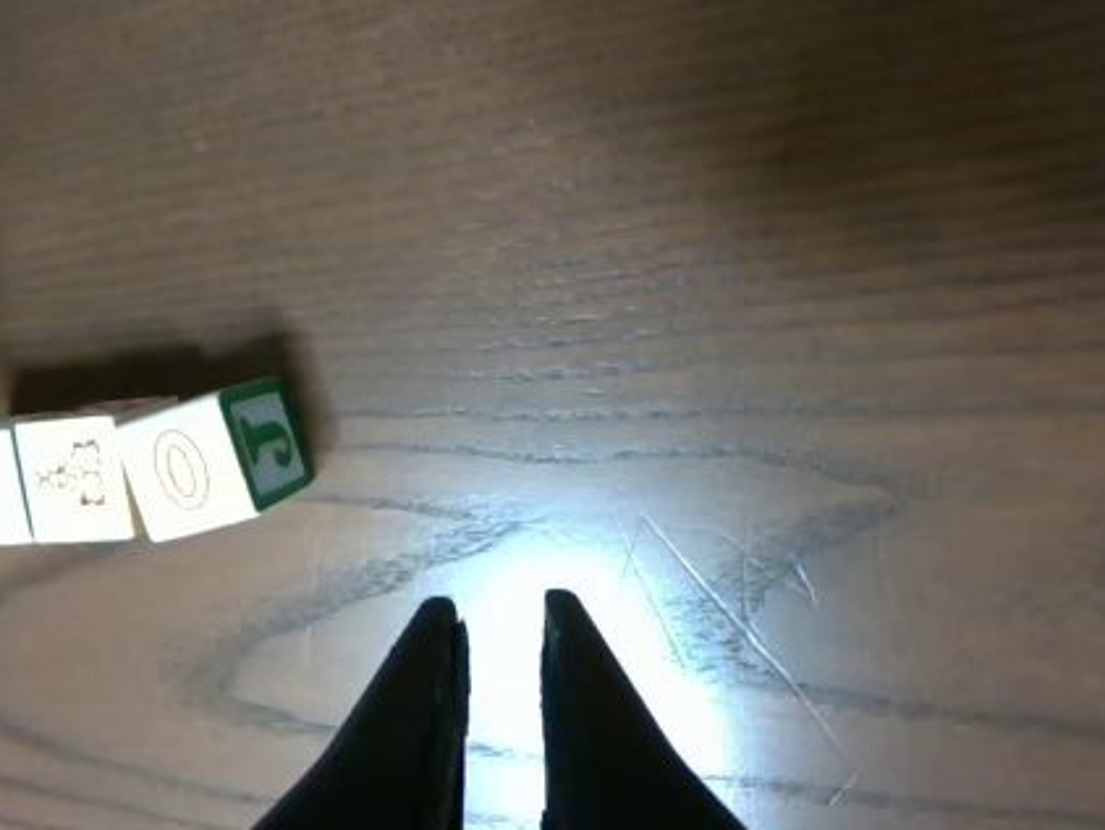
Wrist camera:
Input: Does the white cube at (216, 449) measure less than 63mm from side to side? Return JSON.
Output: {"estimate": true}
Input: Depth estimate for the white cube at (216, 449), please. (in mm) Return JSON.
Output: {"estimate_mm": 193}
